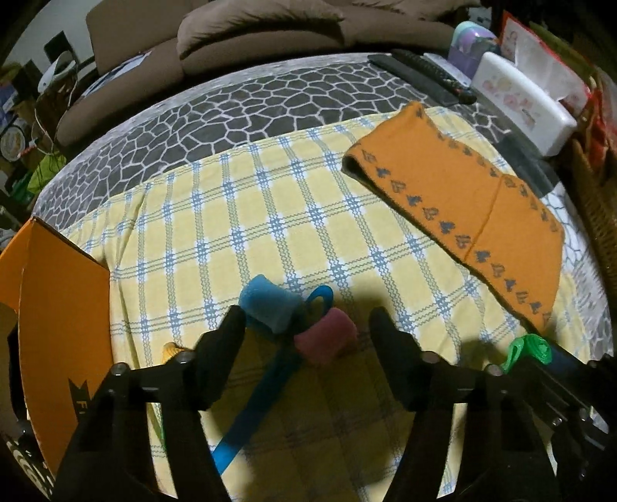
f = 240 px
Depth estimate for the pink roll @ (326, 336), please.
Roughly 4.7 inches.
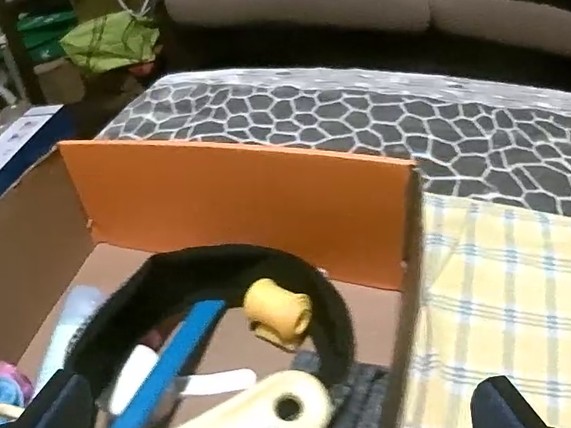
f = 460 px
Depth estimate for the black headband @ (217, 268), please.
Roughly 10.3 inches.
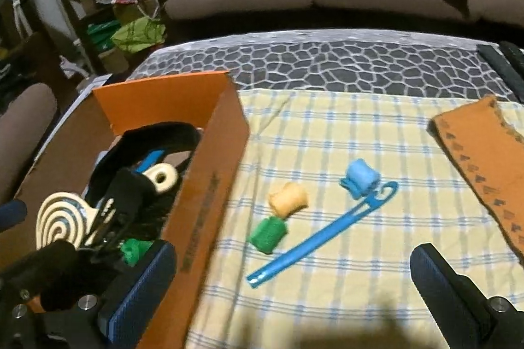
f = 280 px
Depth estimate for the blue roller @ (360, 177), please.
Roughly 10.6 inches.
